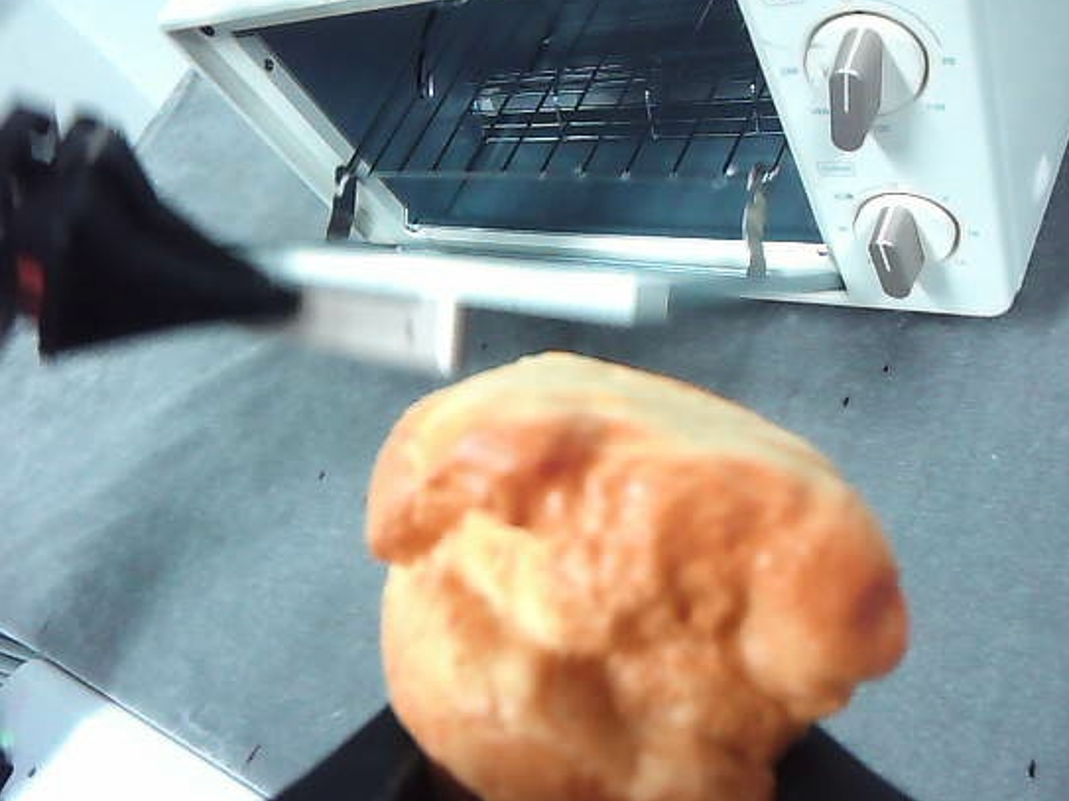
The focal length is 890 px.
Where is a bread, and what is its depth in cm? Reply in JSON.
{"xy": [627, 618], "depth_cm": 7.6}
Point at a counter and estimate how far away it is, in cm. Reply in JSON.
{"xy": [1040, 500], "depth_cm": 33.4}
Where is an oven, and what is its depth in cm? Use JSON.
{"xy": [1001, 166], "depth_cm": 28.7}
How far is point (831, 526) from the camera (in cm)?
7.9
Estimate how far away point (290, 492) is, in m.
0.527
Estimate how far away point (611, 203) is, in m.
0.469
